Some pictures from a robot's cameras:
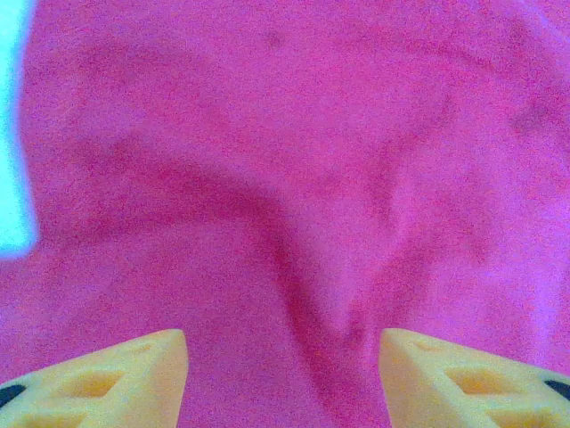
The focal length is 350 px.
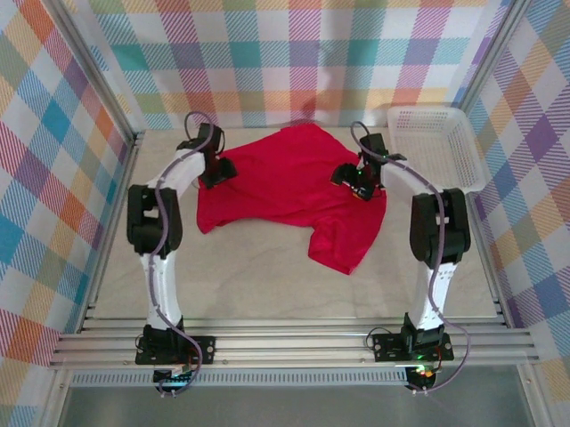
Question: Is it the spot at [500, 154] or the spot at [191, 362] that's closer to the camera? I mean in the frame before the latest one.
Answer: The spot at [191, 362]

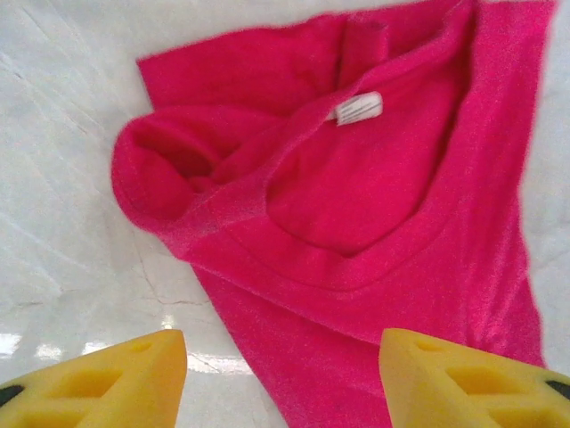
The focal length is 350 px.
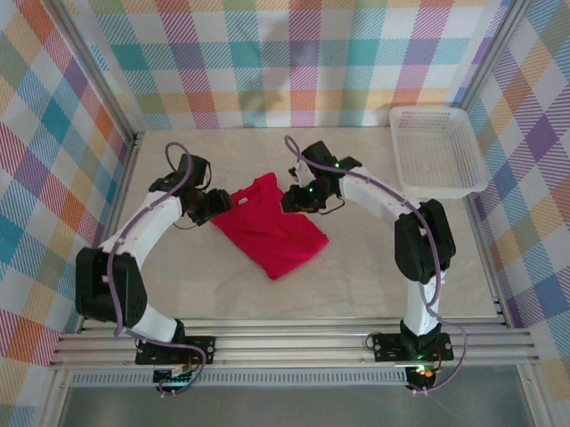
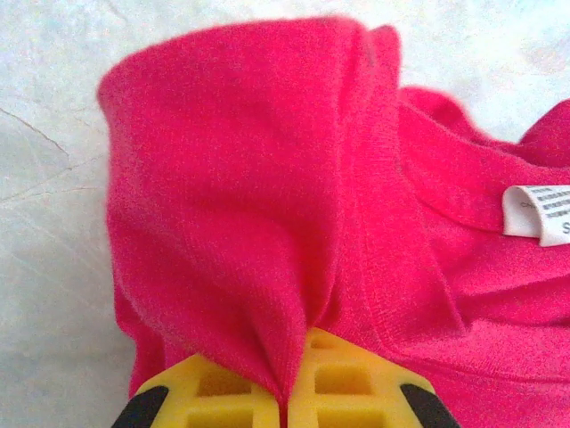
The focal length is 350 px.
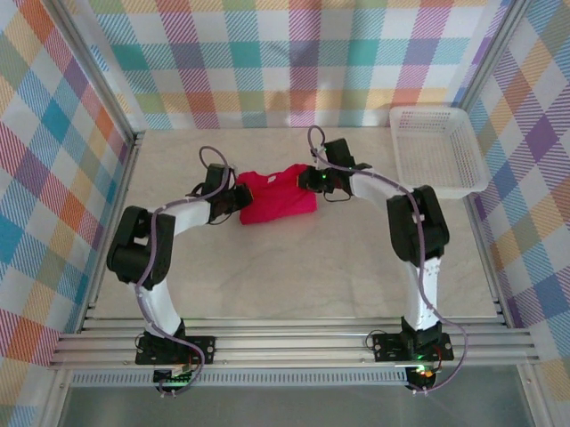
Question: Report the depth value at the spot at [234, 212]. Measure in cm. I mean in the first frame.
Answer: About 13.9cm

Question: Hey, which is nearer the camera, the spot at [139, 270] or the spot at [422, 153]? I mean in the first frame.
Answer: The spot at [139, 270]

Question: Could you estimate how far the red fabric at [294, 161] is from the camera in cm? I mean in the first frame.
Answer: About 14.2cm

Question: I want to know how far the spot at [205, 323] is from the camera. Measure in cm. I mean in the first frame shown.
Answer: About 14.2cm

